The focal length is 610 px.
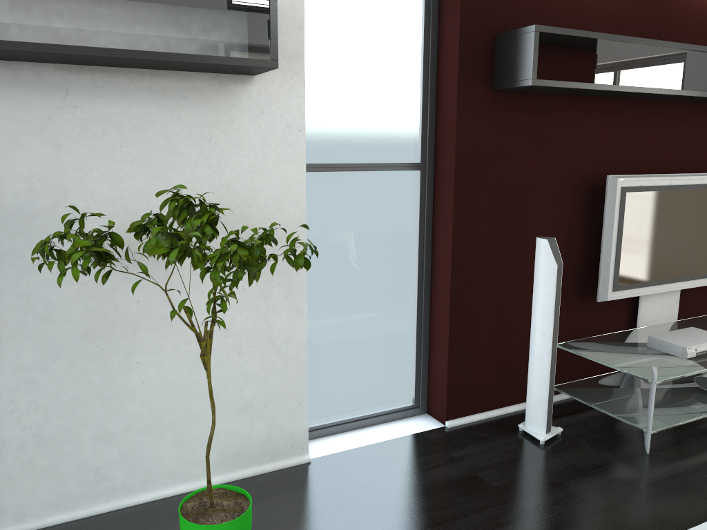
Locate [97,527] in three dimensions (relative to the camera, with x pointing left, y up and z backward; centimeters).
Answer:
(113, -116, -271)

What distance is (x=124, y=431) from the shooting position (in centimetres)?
283

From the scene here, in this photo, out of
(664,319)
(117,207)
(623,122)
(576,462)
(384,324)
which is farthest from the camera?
(664,319)

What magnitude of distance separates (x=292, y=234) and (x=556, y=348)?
6.24ft

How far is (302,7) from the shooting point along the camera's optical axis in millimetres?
2873

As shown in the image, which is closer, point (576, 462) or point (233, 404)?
point (233, 404)

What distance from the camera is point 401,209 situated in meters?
3.56

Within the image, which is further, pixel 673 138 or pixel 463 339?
pixel 673 138

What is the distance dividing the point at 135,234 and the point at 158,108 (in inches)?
24.3

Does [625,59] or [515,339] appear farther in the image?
[515,339]

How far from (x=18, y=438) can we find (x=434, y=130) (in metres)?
2.61

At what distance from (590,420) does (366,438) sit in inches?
55.8

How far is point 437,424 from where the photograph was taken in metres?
3.74

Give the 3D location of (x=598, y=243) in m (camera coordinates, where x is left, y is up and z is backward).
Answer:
(-1.62, 0.14, -4.06)

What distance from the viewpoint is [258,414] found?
3124mm

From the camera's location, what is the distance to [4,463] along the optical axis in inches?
103

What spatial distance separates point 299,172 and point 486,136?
45.9 inches

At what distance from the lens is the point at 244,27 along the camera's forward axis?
8.10 ft

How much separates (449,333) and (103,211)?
2013mm

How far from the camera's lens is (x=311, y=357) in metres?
3.46

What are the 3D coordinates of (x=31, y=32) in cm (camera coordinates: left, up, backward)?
(112, 81, -214)

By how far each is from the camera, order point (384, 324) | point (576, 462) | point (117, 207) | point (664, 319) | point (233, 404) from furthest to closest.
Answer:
point (664, 319), point (384, 324), point (576, 462), point (233, 404), point (117, 207)

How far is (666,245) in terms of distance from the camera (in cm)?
408
